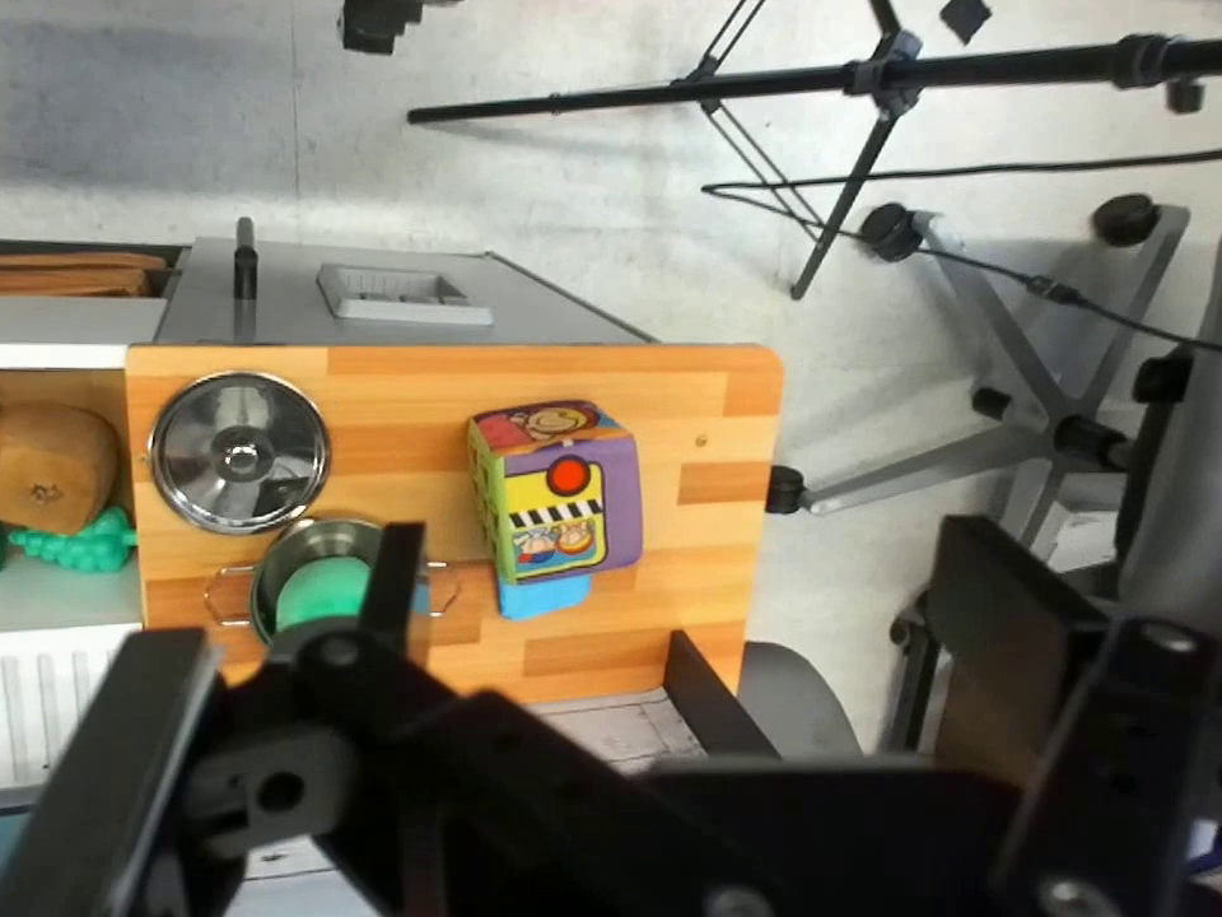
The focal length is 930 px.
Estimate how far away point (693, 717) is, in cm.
62.1
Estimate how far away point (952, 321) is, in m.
1.290
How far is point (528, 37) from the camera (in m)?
1.019
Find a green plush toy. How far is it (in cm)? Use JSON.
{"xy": [88, 552], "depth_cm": 59.3}
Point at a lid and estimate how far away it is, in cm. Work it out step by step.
Position in the image: (241, 434)
Endpoints: (149, 453), (327, 453)
Size in the image = 327 - 149 = 178 px
Actual size: about 9.6 cm
Depth = focal length * actual size / size in the image = 930 * 9.6 / 178 = 50.2 cm
